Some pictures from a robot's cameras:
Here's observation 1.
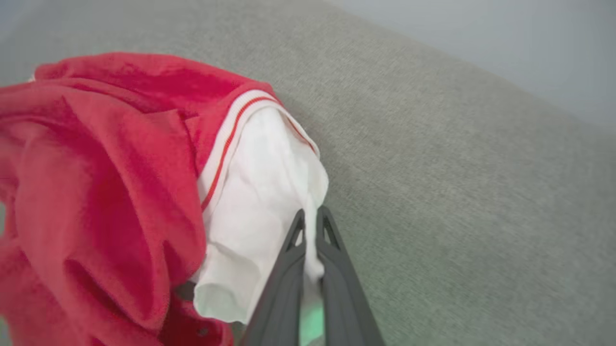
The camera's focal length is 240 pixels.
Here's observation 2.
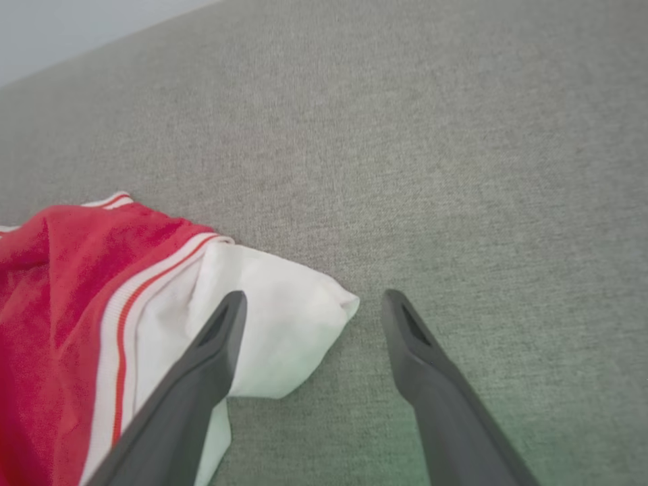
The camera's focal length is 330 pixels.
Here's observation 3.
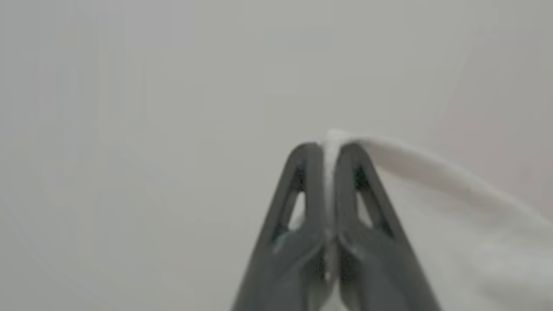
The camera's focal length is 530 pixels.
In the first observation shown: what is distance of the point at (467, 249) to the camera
Depth: 15.1 cm.
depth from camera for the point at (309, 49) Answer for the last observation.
The point at (309, 49) sits about 30.3 cm away.
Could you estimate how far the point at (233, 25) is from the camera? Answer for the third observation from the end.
Approximately 24.8 cm.
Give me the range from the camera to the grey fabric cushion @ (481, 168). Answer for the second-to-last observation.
Estimated at 15.2 cm.
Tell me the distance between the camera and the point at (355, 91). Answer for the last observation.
Roughly 30.3 cm.
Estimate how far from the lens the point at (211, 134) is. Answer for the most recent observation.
Around 29.0 cm.
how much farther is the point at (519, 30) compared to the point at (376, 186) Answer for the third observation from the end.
That's about 10.1 cm.
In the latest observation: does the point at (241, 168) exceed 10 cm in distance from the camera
yes
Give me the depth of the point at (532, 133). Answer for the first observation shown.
About 18.4 cm.
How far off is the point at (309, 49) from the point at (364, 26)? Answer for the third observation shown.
3.7 cm
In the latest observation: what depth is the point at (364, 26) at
The depth is 30.7 cm.
